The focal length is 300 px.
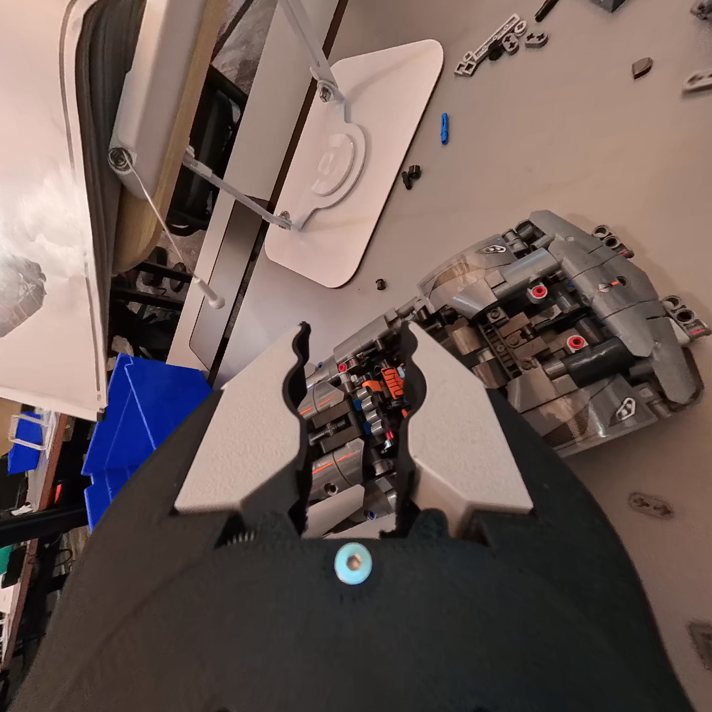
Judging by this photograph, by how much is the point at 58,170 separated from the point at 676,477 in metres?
0.348

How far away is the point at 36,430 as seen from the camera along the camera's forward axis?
1510 mm

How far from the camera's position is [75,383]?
0.206 meters

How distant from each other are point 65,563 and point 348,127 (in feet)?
12.102

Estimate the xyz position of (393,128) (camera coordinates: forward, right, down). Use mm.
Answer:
(272, 34, -207)

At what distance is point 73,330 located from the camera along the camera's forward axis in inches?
7.50

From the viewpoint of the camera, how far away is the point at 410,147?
263mm

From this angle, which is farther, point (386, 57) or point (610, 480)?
point (386, 57)

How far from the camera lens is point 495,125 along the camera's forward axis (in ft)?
0.715

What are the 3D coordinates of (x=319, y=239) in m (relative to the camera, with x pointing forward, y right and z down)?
(0.318, -0.038, -0.124)

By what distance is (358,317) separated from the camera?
28.0 centimetres

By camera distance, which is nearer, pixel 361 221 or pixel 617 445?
pixel 617 445

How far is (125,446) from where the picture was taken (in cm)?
45.2

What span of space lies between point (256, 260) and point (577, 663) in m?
0.438

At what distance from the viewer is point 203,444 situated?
0.244ft

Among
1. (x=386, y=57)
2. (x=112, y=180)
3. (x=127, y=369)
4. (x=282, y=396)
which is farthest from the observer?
(x=127, y=369)

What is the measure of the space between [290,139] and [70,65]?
11.13 inches

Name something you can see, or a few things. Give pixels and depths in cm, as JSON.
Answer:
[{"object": "grey lego car", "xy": [577, 327], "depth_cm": 15.7}]
